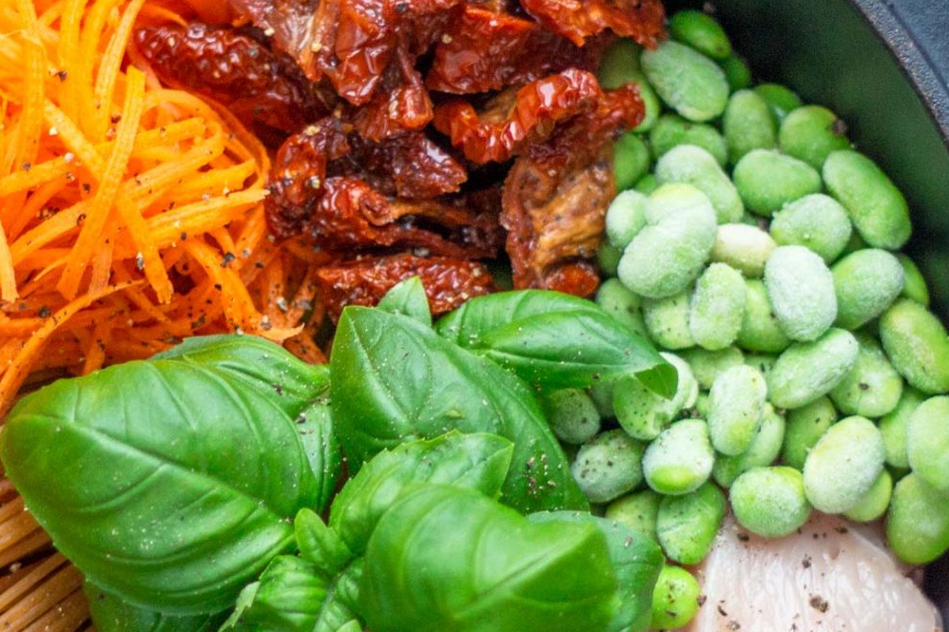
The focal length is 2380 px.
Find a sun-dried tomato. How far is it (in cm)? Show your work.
Position in the image: (564, 190)
Edge pixels: (517, 287), (620, 87)
Apparent size = √((620 - 517)² + (287 - 87)²) = 225 px
True size ≈ 4.1 cm
Depth = focal length · true size / apparent size = 2380 · 4.1 / 225 = 43.4 cm
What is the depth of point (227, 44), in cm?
43.3
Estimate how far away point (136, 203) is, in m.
0.415
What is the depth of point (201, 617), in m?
0.393
